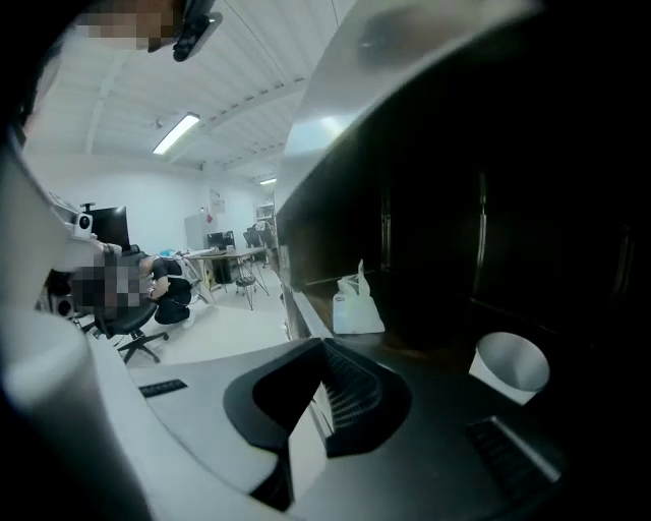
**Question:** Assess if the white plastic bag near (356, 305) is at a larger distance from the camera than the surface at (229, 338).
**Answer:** No

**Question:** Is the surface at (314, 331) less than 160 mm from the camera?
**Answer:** No

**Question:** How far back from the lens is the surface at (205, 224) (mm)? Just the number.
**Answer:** 2572

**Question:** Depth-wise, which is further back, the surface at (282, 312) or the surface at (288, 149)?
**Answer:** surface at (282, 312)

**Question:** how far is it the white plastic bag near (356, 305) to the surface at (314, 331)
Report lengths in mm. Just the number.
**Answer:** 94

